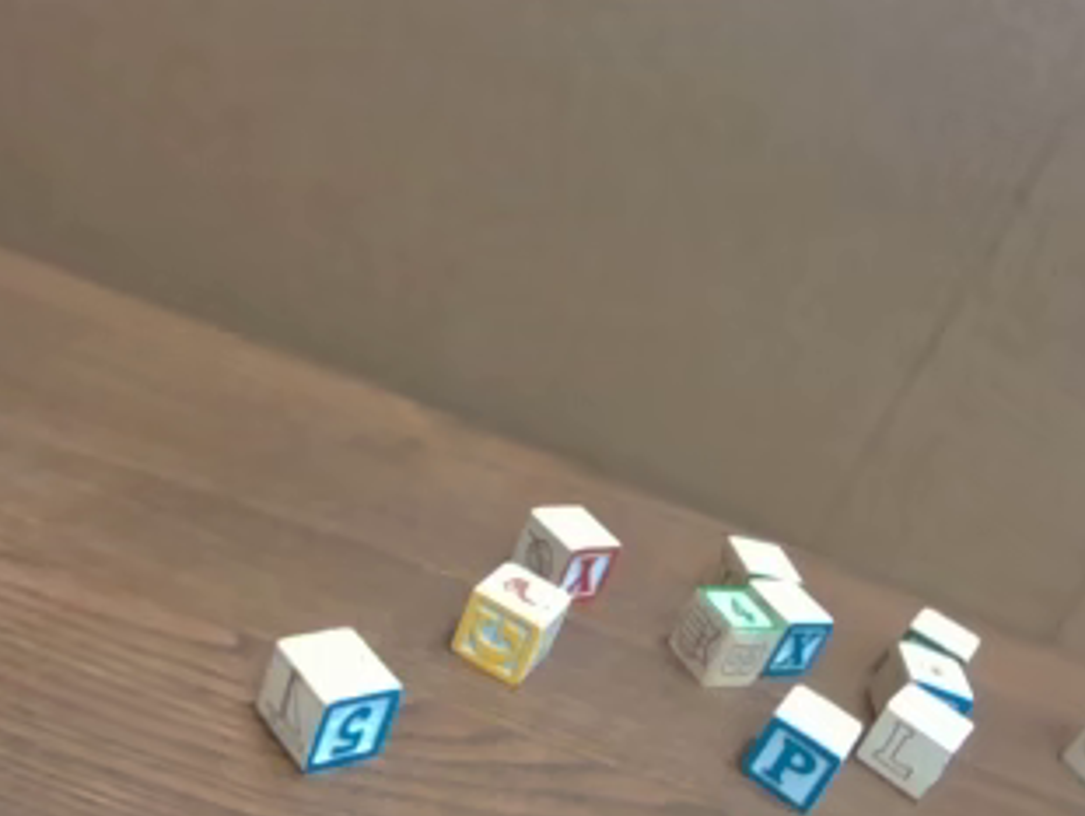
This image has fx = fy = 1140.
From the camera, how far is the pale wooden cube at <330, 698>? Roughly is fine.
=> About 340 millimetres
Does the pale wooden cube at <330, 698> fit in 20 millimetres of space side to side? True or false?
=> False
